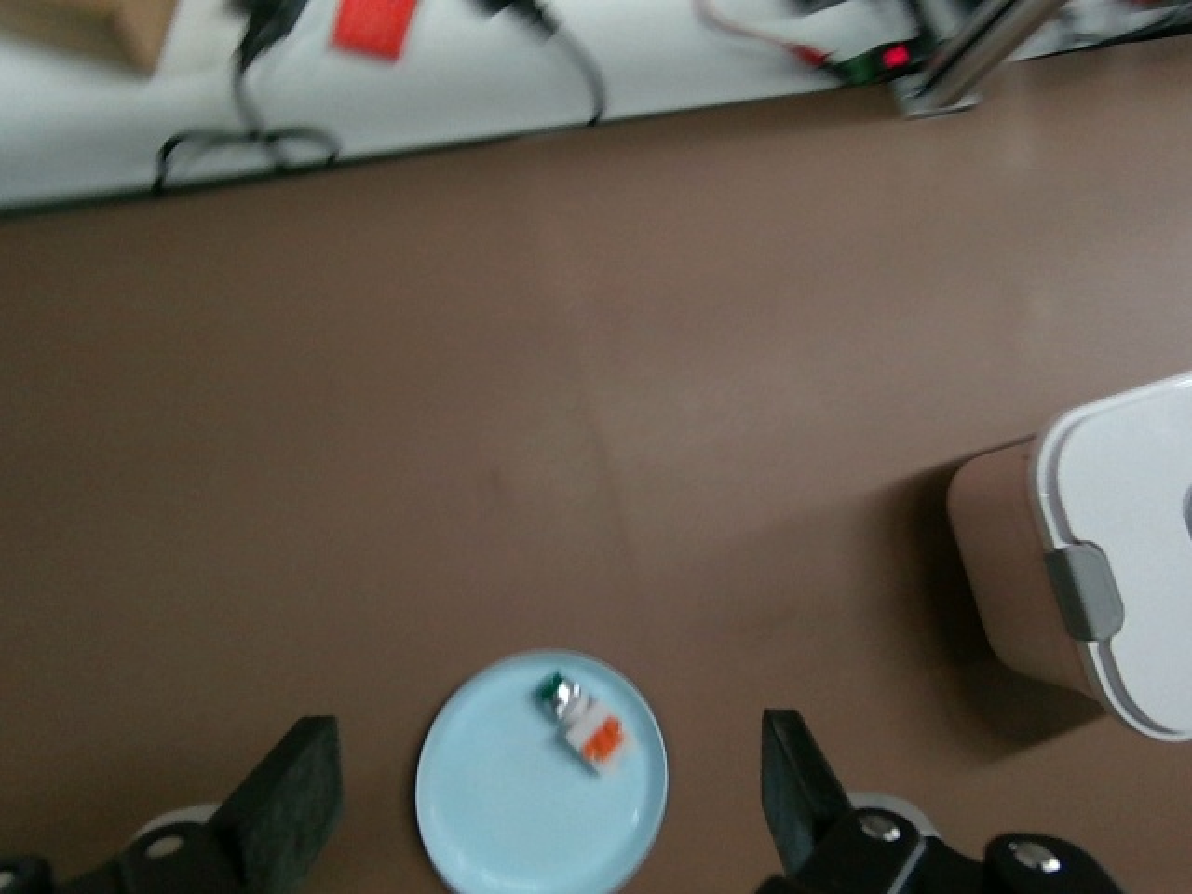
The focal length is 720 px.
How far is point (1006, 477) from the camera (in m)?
0.547
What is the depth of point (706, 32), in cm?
65.4
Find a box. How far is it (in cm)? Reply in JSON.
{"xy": [1070, 516], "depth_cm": 48.8}
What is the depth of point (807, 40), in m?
0.677
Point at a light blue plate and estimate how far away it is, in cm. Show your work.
Location: (514, 818)
Opposite edges: (418, 772), (667, 772)
Apparent size = 667 − 418 = 249 px
True size ≈ 18.5 cm
Depth = focal length × true size ÷ apparent size = 720 × 18.5 ÷ 249 = 53.5 cm
